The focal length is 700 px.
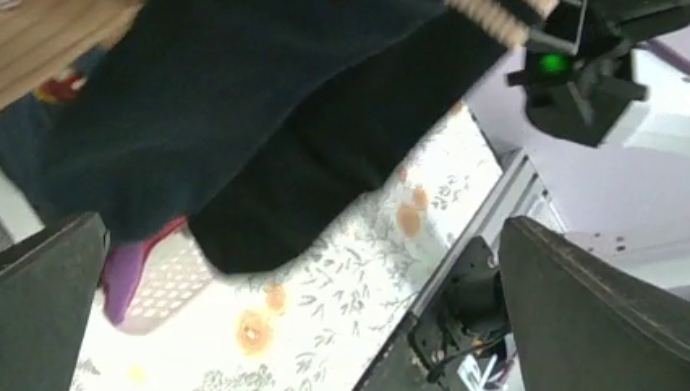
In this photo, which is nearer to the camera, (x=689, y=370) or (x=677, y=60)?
(x=689, y=370)

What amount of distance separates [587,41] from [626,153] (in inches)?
22.14

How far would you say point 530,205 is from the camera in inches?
39.17

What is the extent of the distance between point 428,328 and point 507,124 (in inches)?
15.37

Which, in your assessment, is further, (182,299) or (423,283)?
(423,283)

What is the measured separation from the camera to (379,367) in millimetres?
695

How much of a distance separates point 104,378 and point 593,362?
453 mm

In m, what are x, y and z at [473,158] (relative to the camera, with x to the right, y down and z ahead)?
(0.169, -0.051, 0.930)

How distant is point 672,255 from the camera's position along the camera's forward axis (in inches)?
24.23

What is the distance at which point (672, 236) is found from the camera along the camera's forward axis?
0.62 metres

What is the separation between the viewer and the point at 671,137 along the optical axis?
48.9 centimetres

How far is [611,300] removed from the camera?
0.10 m

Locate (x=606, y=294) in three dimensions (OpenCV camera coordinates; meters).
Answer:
(0.037, 0.014, 0.102)

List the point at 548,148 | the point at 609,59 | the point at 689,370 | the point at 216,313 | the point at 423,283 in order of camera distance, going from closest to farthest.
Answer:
the point at 689,370
the point at 609,59
the point at 216,313
the point at 423,283
the point at 548,148

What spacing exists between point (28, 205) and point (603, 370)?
35.0 centimetres

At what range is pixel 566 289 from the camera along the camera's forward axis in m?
0.11

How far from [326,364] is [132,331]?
24.7 cm

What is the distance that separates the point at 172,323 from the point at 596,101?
35.1cm

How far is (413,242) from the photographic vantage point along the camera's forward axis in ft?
2.59

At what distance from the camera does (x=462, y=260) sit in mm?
831

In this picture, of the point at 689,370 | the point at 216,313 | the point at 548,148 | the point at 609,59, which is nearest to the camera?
the point at 689,370

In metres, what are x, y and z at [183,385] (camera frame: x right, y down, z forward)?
(-0.124, 0.144, 0.539)

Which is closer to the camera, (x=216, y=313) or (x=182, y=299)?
(x=182, y=299)
